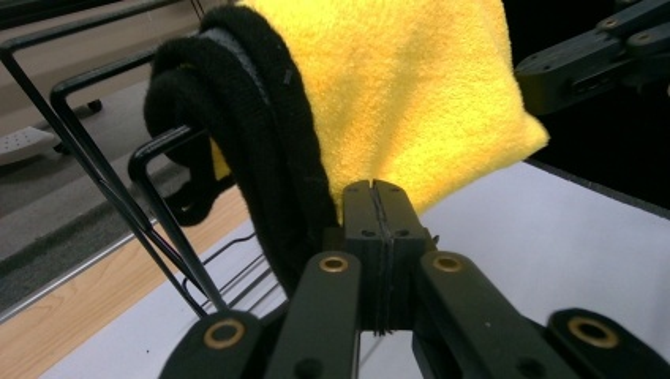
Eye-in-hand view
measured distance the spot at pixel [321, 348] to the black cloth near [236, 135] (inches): 2.7
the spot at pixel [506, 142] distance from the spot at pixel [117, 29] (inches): 52.6
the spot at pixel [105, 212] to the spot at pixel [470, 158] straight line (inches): 54.1
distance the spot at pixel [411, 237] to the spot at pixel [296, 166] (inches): 1.5
